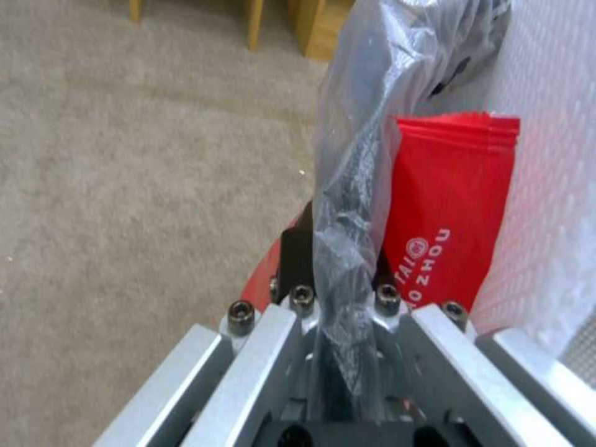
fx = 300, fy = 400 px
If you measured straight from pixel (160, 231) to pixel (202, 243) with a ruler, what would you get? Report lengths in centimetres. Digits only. 7.6
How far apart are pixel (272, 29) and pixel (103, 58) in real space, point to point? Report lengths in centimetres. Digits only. 53.7
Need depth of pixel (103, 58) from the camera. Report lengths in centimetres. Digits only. 72.8
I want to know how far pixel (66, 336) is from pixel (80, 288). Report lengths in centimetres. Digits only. 5.8
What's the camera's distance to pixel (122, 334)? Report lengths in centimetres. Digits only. 45.7
